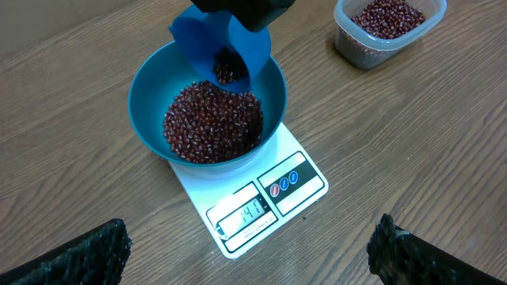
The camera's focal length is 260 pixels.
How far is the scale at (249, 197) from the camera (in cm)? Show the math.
Physical size ~ 15.1 cm
Edge pixels: (199, 213), (303, 150)
Size in pixels = sqrt((303 - 199)**2 + (213 - 150)**2) = 122 px
Distance from the camera = focal length * physical size / size in pixels = 260 * 15.1 / 122 = 32.2 cm
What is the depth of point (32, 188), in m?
0.330
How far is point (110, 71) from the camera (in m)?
0.410
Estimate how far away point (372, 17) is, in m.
0.417
